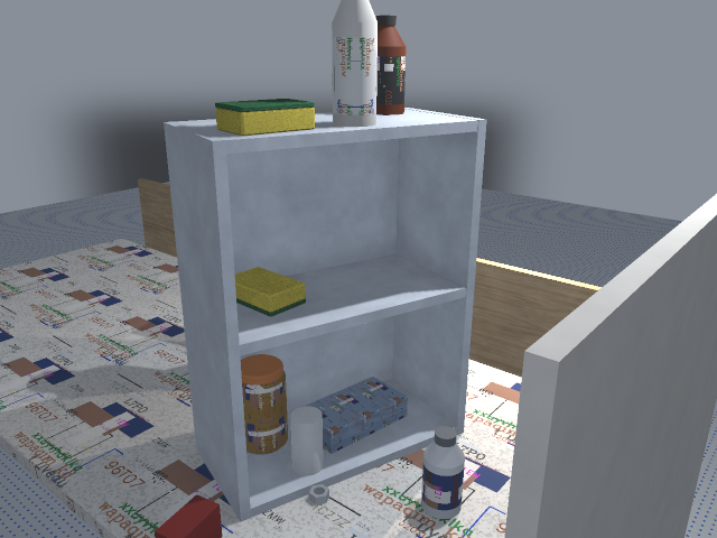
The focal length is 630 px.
The scene depth at the cylinder at pixel [307, 441] is 91.0cm.
In this image, the depth of the jar at pixel [264, 404] is roughly 94.2cm.
The camera sees pixel [264, 451] at a depth of 97.0cm.
The real-world distance between the cylinder at pixel [307, 441] and the bottle at pixel [390, 67] is approximately 55.5cm.
Of pixel [445, 448] and pixel [307, 396], the one sitting further away is pixel [307, 396].
Relative to the camera, the sponge at pixel [268, 291] sits at a depth of 86.0cm.
Straight-line distance, the sponge at pixel [268, 291] to the jar at pixel [264, 404]: 19.0cm.
The depth of the bottle at pixel [390, 67] is 90.8cm.
